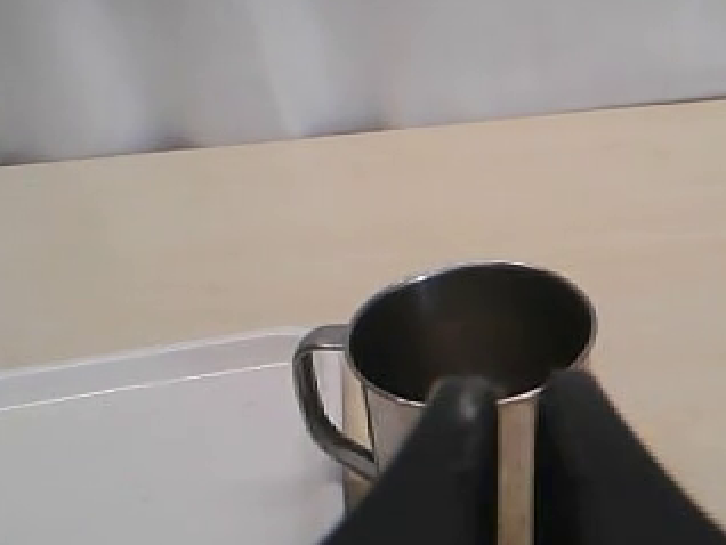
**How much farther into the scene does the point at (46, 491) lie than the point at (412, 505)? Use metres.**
0.376

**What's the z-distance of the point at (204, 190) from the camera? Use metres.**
0.681

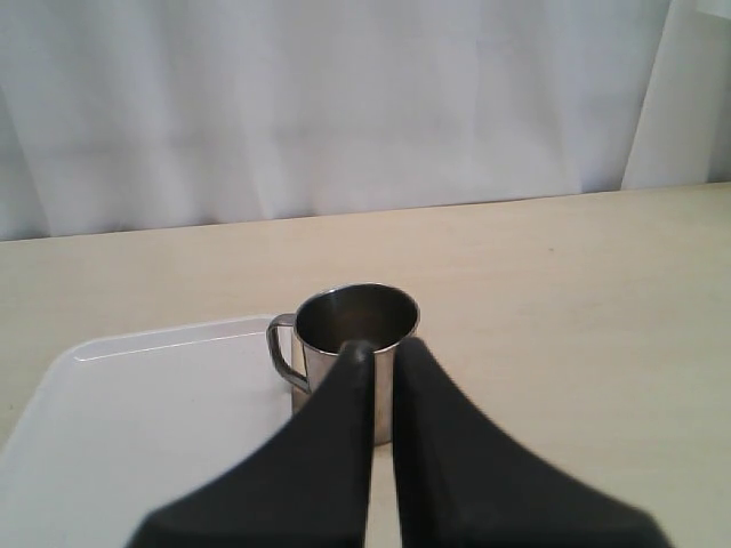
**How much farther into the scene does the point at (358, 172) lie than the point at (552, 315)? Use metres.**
0.200

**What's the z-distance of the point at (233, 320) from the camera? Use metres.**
0.507

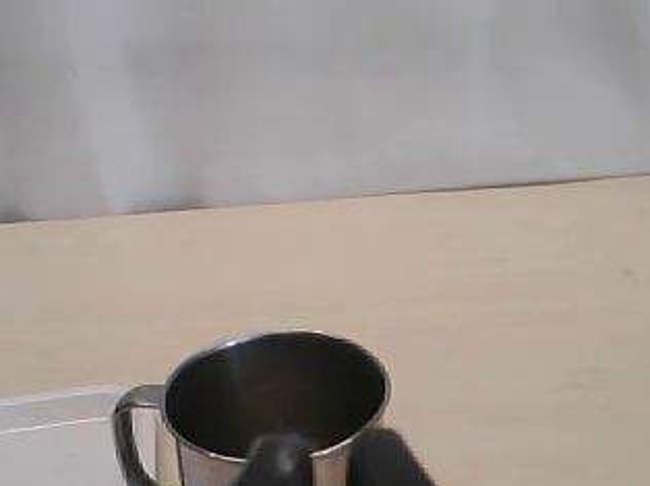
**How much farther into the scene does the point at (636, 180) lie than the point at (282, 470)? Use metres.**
0.623

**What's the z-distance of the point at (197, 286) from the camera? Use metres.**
0.616

